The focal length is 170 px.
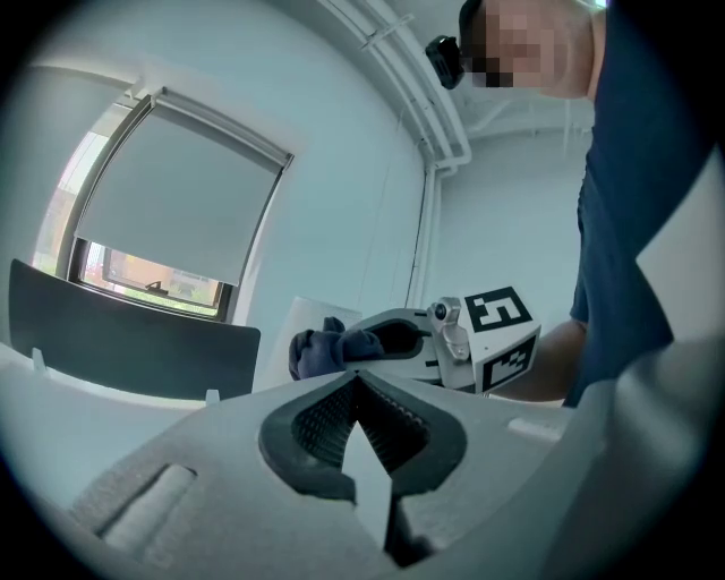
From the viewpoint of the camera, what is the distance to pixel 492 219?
46.62 inches

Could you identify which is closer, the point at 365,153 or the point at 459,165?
the point at 365,153

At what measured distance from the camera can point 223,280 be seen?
554 mm

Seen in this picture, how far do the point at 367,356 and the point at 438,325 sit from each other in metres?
0.079

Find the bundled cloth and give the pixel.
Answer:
(318, 350)

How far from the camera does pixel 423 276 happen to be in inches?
49.31

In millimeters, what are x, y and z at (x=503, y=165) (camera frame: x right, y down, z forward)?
(1365, -1182, 1163)

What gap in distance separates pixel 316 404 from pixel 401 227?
1.206m

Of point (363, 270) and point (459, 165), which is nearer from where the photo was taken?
point (363, 270)

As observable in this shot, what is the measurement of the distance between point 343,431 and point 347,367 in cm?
6.1

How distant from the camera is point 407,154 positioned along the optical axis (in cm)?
118.0

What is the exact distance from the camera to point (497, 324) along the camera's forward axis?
115 millimetres

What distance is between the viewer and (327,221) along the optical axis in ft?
2.380

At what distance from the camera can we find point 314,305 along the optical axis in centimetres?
23.2

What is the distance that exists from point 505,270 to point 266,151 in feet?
5.413

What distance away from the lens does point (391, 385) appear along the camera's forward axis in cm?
8.1

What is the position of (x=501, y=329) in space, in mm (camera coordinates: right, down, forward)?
(109, 33, 111)

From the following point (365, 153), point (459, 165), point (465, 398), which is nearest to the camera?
point (465, 398)
